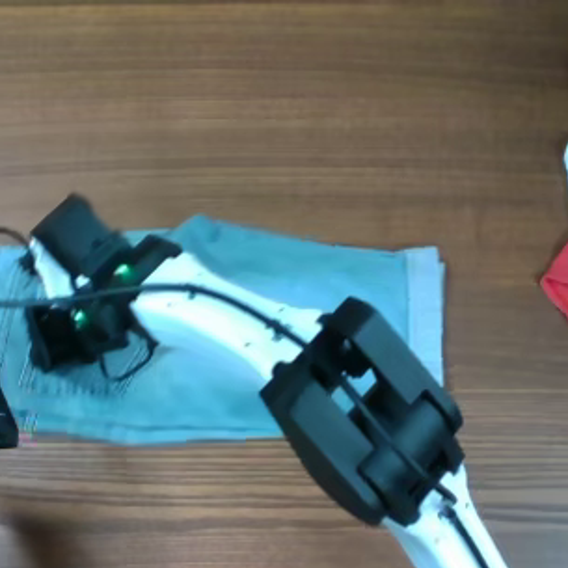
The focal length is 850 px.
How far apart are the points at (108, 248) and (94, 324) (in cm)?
8.6
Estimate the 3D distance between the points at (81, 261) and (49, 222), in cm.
4.3
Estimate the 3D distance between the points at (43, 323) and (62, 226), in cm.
12.4
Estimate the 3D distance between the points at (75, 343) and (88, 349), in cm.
1.5
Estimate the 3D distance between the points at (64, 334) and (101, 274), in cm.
10.6
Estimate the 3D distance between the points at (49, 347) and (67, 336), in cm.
2.1
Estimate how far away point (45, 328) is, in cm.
82.0
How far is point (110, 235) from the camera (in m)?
0.745
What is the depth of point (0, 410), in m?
0.739
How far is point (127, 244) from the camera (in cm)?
74.9
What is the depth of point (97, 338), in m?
0.809
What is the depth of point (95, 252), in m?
0.740
